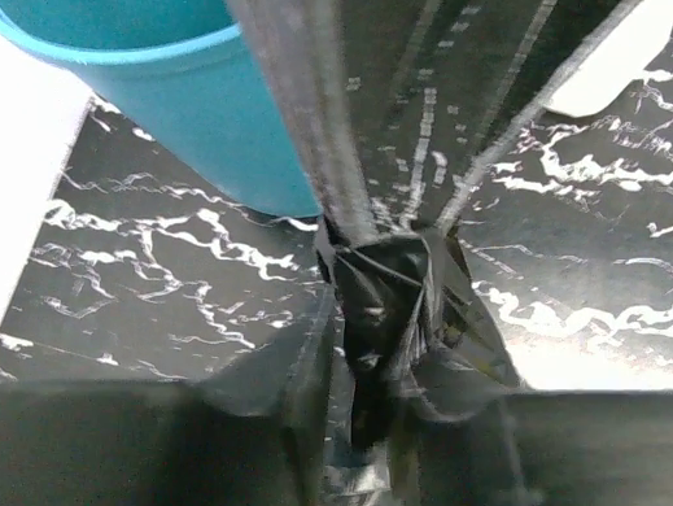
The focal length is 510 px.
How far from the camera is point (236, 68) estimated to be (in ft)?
0.740

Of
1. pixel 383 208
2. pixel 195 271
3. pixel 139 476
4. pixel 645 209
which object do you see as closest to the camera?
pixel 139 476

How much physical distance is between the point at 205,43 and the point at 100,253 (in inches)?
14.37

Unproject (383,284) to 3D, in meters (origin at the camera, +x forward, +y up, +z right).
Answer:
(0.095, -0.006, 0.009)

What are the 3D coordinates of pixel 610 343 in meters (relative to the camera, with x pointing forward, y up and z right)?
(0.391, -0.072, 0.217)

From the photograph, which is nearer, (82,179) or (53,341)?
(53,341)

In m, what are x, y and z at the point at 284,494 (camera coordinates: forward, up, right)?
(0.065, -0.031, -0.006)

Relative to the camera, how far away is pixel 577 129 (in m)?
0.447

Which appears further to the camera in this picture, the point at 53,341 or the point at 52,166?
the point at 52,166

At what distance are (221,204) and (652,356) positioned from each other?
15.70 inches

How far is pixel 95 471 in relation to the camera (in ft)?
0.105

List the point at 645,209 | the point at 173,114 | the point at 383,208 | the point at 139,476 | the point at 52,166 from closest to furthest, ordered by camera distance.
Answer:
1. the point at 139,476
2. the point at 383,208
3. the point at 173,114
4. the point at 645,209
5. the point at 52,166

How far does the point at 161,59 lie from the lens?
0.687 feet

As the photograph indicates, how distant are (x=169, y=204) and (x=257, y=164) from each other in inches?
8.59

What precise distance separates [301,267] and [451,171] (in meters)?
0.389

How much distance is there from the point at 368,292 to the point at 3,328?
21.00 inches

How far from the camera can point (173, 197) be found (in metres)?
0.512

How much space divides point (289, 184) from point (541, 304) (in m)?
0.227

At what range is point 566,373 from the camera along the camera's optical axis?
1.283ft

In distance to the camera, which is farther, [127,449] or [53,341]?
[53,341]

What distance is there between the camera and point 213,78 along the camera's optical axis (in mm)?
230

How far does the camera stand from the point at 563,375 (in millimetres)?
391

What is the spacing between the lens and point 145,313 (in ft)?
1.579
